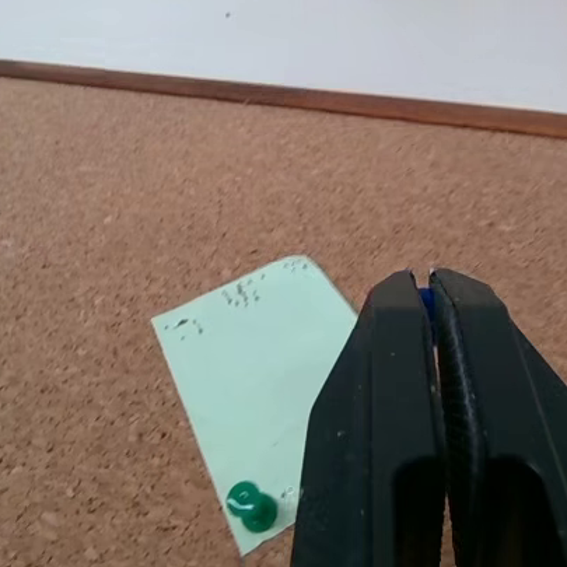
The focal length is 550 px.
Okay, and how long is the green pushpin in cm? Answer: 1.2
Say how far the green pushpin is from the green note. (in cm) Answer: 3.8
